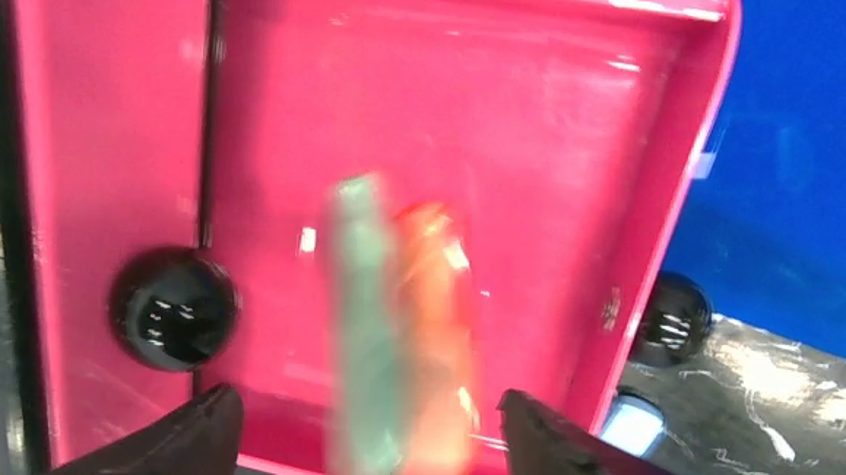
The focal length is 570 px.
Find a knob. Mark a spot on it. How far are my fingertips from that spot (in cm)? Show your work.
Where the fingertips would meet: at (373, 396), depth ≈ 14.9 cm
Knob: at (176, 301), depth ≈ 12.8 cm
Ahead = object depth - fingertip depth = 12.8 - 14.9 = -2.1 cm
Right of the fingertips ≈ -4.4 cm
Down from the fingertips ≈ -2.4 cm
Straight-line distance = √(ahead² + right² + down²) = √((-2.1)² + (-4.4)² + (-2.4)²) = 5.4 cm
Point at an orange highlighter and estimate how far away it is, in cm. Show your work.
Pixel: (441, 418)
Edge pixels: (404, 349), (473, 350)
Apparent size = √((473 - 404)² + (350 - 349)²) = 69 px
Physical size ≈ 2.4 cm
Distance = focal length · physical size / apparent size = 570 · 2.4 / 69 = 19.8 cm
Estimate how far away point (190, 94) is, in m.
0.14
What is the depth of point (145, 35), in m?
0.12
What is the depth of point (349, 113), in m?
0.18
